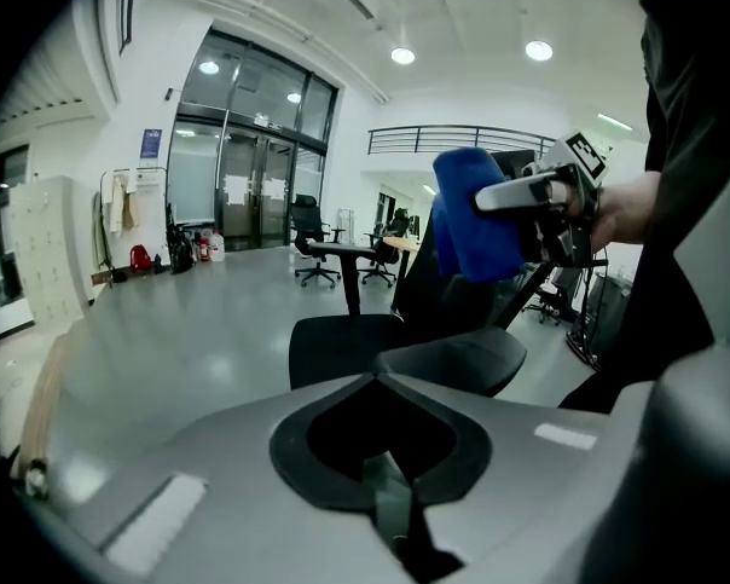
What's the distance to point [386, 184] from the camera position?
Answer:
19.3 feet
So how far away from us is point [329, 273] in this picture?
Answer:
9.0 feet
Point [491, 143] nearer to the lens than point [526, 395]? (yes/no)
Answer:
No
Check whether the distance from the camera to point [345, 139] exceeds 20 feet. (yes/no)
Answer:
No
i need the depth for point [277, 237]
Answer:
13.0 feet
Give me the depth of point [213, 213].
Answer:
8.8 feet
